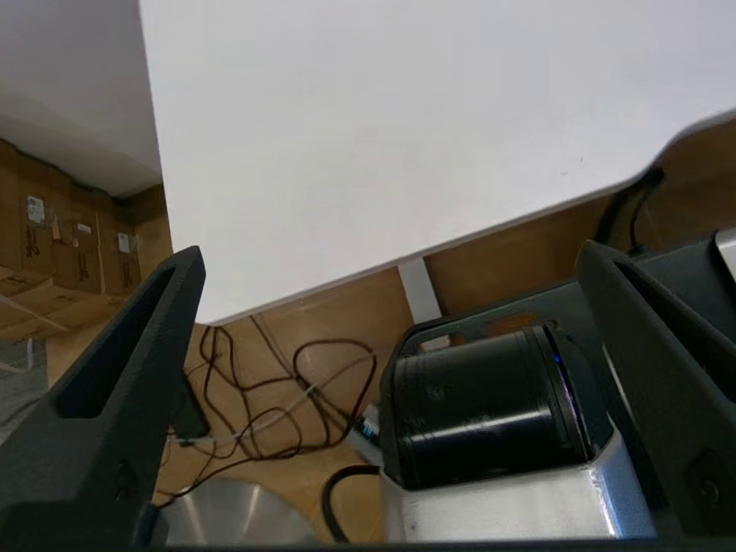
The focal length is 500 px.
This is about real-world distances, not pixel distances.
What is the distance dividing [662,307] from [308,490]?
1.126m

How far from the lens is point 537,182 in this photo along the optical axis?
0.388m

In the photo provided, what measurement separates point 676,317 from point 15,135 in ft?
3.872

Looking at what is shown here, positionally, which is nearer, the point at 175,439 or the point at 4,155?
the point at 4,155

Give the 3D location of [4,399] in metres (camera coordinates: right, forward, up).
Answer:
(-1.042, 1.383, -0.352)

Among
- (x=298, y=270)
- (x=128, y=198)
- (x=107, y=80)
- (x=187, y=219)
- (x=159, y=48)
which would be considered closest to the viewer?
(x=298, y=270)

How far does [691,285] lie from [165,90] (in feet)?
1.666

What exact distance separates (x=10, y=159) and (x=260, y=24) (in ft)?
2.557

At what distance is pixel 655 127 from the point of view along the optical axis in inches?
14.64

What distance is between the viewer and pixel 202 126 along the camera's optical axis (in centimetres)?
49.4

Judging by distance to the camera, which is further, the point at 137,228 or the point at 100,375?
the point at 137,228

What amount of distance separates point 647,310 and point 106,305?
4.339 ft

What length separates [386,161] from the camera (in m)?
0.429

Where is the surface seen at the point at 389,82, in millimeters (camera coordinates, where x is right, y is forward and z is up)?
(19, 444, 173)

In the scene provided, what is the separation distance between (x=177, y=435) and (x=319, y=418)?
38.2 centimetres

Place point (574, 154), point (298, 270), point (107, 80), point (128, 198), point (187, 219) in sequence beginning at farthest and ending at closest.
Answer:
point (128, 198), point (107, 80), point (187, 219), point (298, 270), point (574, 154)

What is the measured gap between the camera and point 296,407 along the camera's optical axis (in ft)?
3.743

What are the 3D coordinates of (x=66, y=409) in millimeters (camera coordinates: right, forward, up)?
(-48, 77, -21)

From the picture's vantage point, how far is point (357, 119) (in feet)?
1.462

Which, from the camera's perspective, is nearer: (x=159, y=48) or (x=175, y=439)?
(x=159, y=48)

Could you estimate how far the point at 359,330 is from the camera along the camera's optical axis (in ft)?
3.722

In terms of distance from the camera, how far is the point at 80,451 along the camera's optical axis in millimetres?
67

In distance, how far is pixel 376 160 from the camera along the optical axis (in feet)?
1.418
